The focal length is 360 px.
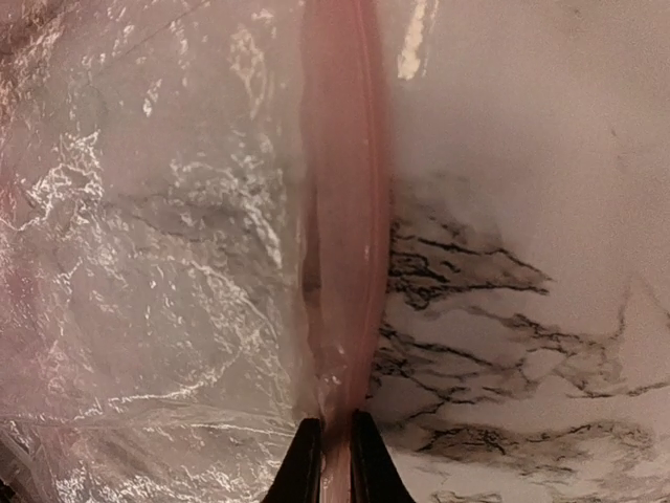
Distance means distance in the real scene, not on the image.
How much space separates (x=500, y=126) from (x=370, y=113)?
27 mm

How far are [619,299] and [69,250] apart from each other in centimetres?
16.8

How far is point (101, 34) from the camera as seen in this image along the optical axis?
7.9 centimetres

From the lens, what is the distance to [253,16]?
6.9 centimetres

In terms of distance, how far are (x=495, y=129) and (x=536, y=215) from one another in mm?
20

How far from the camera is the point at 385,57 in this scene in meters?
0.065

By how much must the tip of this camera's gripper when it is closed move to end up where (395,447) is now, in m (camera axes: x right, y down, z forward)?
(0.019, 0.007, 0.001)

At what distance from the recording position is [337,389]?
0.310 feet

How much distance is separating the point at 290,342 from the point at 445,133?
64 millimetres

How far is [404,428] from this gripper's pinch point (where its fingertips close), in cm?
2.1

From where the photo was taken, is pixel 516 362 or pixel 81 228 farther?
pixel 81 228

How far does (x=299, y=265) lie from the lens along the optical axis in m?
0.085

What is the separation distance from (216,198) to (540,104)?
76mm

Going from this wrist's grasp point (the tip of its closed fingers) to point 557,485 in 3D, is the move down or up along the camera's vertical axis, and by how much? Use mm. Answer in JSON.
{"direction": "down", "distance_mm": 28}

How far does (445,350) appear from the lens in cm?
8.1

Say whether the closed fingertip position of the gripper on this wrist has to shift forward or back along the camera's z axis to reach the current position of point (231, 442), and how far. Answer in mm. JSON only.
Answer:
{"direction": "forward", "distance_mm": 20}

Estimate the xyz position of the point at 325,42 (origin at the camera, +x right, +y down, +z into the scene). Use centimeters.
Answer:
(0.0, -4.3, 6.7)

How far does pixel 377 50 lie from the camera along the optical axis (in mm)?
65

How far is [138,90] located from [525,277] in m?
0.106

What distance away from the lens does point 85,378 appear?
12.9 centimetres

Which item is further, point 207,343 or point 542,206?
point 207,343

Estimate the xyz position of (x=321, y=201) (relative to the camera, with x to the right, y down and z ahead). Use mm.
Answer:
(-1, -10, 78)

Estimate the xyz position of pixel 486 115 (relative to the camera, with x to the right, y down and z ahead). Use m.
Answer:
(0.031, -0.026, 0.063)

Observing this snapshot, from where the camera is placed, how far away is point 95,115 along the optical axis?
87 mm

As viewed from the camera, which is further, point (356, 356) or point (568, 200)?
point (356, 356)
